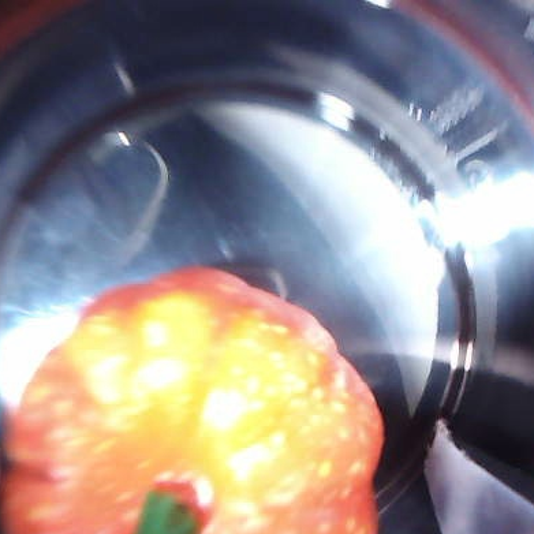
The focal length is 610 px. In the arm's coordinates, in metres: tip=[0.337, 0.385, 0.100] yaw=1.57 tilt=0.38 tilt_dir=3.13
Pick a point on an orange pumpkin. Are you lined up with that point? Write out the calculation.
Orange pumpkin: at (191, 396)
Spot straight below the gripper: (213, 444)
Offset right in the image ≈ -0.004 m
Offset up in the image ≈ 0.014 m
Image right, in the arm's axes = (cos(yaw), sin(yaw)) = (cos(1.57), sin(1.57)) = (0.001, 1.000)
Image up, in the arm's axes = (-sin(yaw), cos(yaw)) = (-1.000, 0.001)
Move = offset right × image right + offset up × image up = -0.004 × (0.001, 1.000) + 0.014 × (-1.000, 0.001) = (-0.014, -0.004) m
Target = tip + move = (0.337, 0.385) + (-0.014, -0.004) = (0.323, 0.381) m
Distance to move = √((-0.014)² + (-0.004)²) = 0.015 m
Lined up (within 0.02 m)? 0.015 < 0.02, so yes
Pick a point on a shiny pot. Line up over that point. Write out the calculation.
Shiny pot: at (313, 164)
Spot straight below the gripper: (213, 444)
Offset right in the image ≈ 0.022 m
Offset up in the image ≈ 0.064 m
Image right, in the arm's axes = (cos(yaw), sin(yaw)) = (cos(1.57), sin(1.57)) = (0.001, 1.000)
Image up, in the arm's axes = (-sin(yaw), cos(yaw)) = (-1.000, 0.001)
Move = offset right × image right + offset up × image up = 0.022 × (0.001, 1.000) + 0.064 × (-1.000, 0.001) = (-0.064, 0.022) m
Target = tip + move = (0.337, 0.385) + (-0.064, 0.022) = (0.273, 0.407) m
Distance to move = √((-0.064)² + 0.022²) = 0.068 m
Lined up to begin with (within 0.02 m)? 0.068 ≥ 0.02, so no
